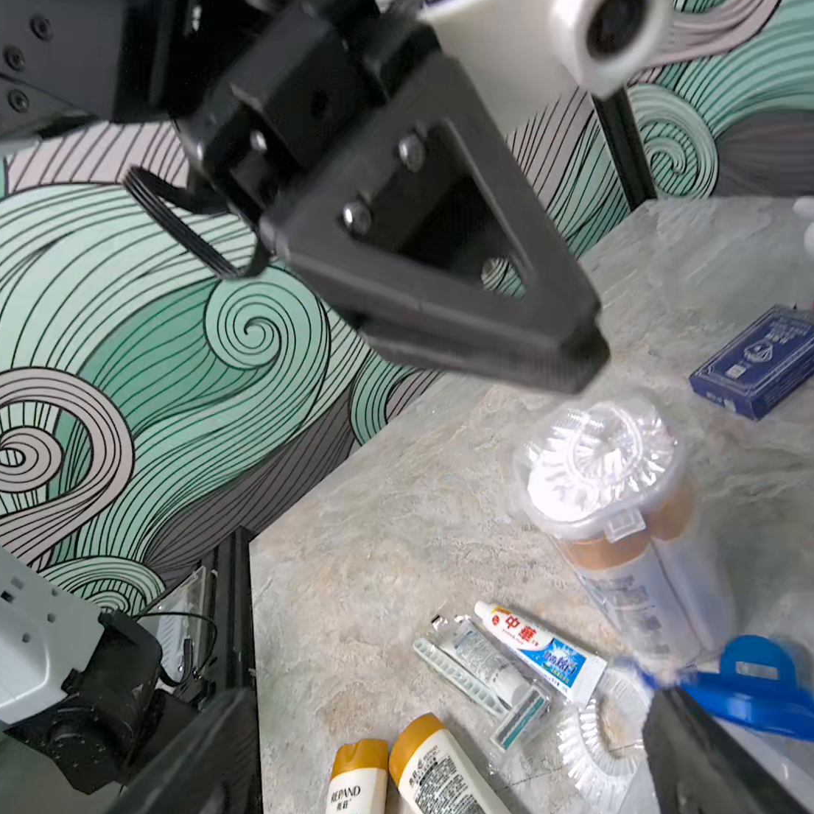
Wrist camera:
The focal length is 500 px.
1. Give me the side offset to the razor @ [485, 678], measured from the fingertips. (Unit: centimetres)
Estimate: 2.8 centimetres right.
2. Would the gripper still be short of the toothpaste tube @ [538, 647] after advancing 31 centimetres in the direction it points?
no
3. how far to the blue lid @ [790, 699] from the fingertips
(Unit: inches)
It measures 8.5 inches.
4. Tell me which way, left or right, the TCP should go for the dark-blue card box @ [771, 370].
Confirmed: right.
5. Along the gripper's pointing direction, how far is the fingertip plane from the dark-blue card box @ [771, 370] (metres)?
0.289 metres more.
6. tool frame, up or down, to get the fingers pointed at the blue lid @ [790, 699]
In the tool frame, pointing straight at the blue lid @ [790, 699] requires the gripper to move down.
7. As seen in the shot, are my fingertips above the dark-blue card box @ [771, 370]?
No.
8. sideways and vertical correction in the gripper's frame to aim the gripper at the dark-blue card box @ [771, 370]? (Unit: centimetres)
Move the gripper 24.3 centimetres right and 3.8 centimetres down.
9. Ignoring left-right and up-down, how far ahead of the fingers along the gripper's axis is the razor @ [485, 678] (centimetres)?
16.5 centimetres more.
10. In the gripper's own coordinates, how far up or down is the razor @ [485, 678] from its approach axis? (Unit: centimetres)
For the arm to point straight at the razor @ [485, 678], its up/down shift in the gripper frame is 19.5 centimetres down.
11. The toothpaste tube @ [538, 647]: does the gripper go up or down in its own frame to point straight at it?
In the gripper's own frame, pointing straight at the toothpaste tube @ [538, 647] requires the gripper to move down.
